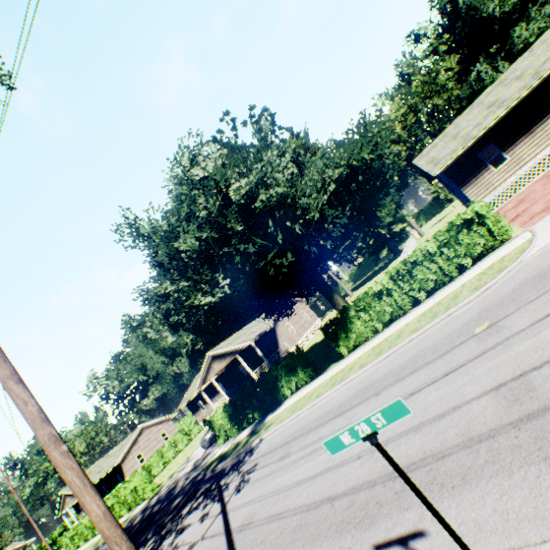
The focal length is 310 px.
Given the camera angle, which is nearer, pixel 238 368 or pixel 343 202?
pixel 343 202

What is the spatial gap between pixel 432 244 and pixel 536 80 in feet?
42.1

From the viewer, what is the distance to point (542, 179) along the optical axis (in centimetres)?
1815

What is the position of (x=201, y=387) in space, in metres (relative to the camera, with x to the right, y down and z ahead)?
(-8.51, 12.88, 36.56)

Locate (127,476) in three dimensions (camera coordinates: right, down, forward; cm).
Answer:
(-2128, 2901, 4597)

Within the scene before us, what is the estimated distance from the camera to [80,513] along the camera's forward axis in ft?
178

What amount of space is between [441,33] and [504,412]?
78.8 meters

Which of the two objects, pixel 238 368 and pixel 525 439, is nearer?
pixel 525 439

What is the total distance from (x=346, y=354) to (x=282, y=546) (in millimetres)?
11614

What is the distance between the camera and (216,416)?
22.2 m

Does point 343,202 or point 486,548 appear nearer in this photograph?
point 486,548

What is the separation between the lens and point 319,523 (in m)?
6.55

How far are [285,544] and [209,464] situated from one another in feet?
49.4

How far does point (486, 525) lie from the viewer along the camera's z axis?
396 centimetres

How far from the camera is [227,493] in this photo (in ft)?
41.6

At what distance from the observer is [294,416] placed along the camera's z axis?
581 inches

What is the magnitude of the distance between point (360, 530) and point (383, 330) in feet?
37.6

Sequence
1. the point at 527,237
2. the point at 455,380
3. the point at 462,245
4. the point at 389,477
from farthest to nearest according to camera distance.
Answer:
the point at 462,245 → the point at 527,237 → the point at 455,380 → the point at 389,477

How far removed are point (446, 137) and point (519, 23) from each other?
37.9 metres

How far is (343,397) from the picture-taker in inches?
471

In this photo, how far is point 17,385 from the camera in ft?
13.5

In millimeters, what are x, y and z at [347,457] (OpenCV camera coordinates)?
(1827, 4554, 7962)

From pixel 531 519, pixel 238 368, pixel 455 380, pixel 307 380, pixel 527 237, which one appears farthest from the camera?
pixel 238 368
